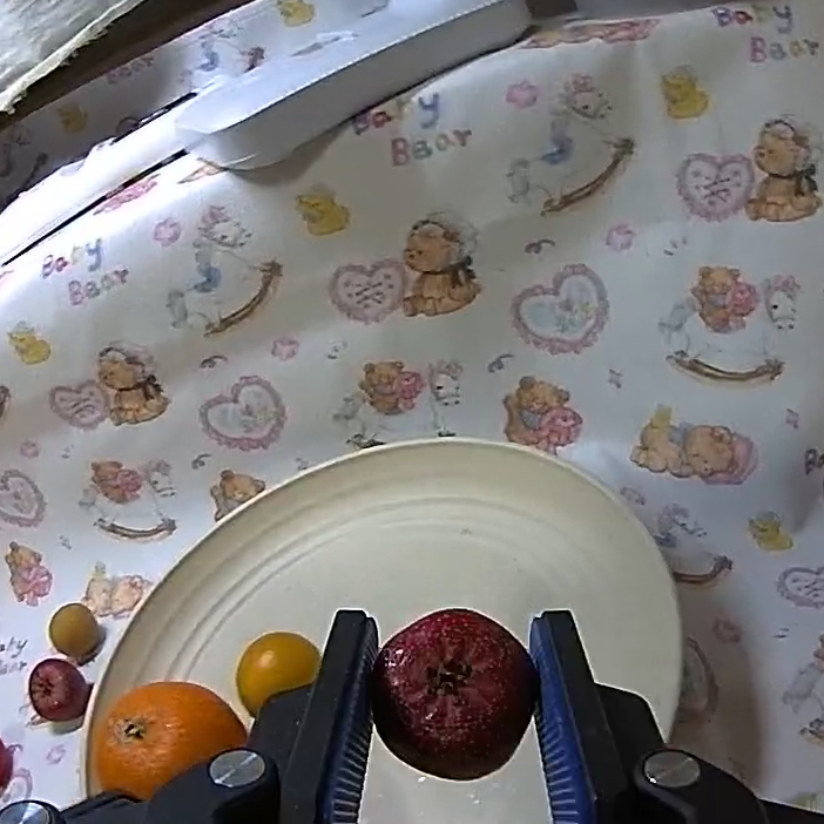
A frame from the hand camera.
(1) After rotating the image 180 degrees, does the yellow fruit @ (279, 662) appear to the left of the dark red fruit @ (456, 683)?
Solution: no
(2) If the photo is rotated 180 degrees, on which side of the dark red fruit @ (456, 683) does the yellow fruit @ (279, 662) appear, right or left?
Solution: right
